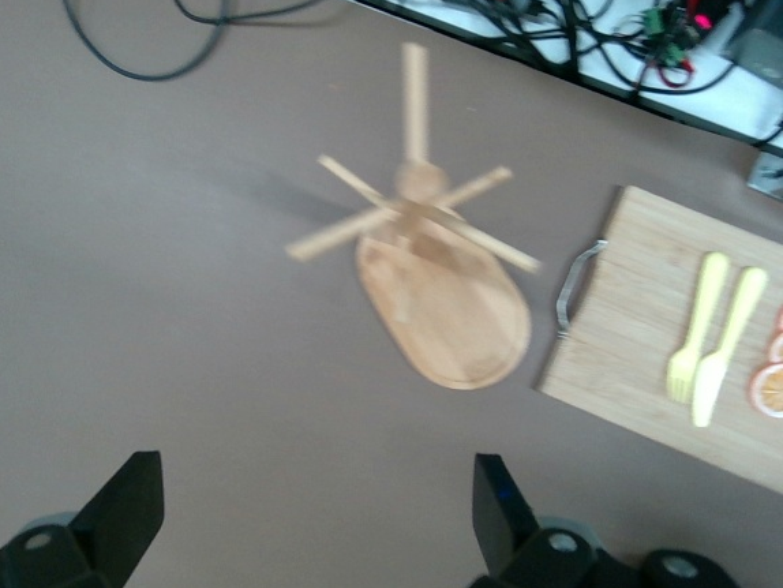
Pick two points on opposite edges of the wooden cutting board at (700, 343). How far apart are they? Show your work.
Physical size: about 23.6 cm
Opposite edges: (660, 440), (747, 233)
Apparent size = sqrt((747 - 660)^2 + (440 - 233)^2) = 225 px
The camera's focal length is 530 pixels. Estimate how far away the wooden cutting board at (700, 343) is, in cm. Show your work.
Depth = focal length * physical size / apparent size = 530 * 23.6 / 225 = 55.6 cm
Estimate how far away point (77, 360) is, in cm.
60.3
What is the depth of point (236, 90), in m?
0.600
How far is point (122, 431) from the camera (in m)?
0.598
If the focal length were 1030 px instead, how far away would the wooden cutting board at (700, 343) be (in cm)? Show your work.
Depth = focal length * physical size / apparent size = 1030 * 23.6 / 225 = 108.0 cm
